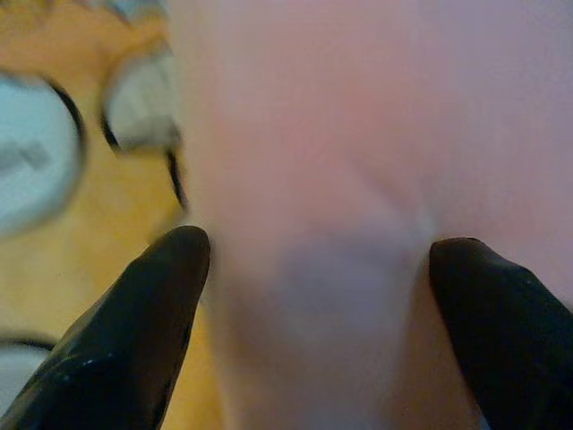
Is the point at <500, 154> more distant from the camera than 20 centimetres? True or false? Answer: False
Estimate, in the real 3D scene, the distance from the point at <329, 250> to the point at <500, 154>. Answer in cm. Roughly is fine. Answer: 6
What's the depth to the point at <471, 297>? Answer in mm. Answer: 78
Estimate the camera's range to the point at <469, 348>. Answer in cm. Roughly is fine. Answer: 8
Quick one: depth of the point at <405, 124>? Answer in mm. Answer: 94
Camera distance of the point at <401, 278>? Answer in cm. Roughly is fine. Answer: 9
